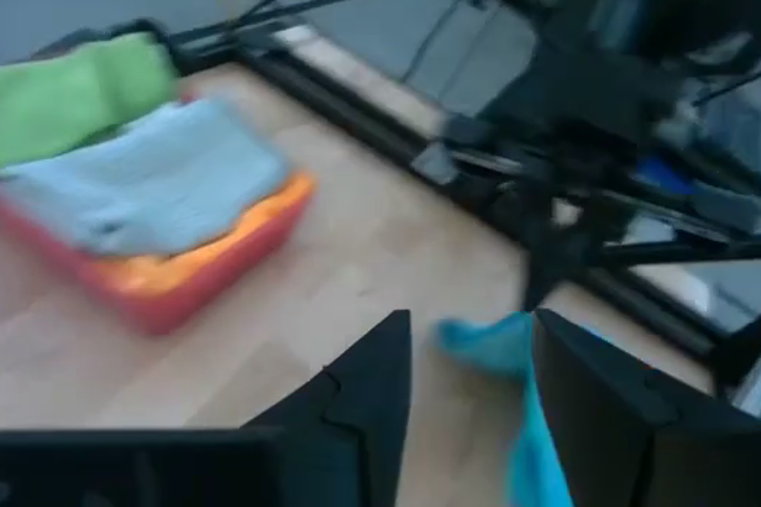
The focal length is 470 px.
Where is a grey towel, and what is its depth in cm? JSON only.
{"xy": [152, 190], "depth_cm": 36.1}
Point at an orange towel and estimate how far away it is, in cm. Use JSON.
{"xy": [149, 275], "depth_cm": 30.3}
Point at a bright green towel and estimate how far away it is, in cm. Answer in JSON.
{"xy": [38, 105], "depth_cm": 36.6}
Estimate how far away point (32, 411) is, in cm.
29.2
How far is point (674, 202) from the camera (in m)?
0.256
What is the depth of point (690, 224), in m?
0.262
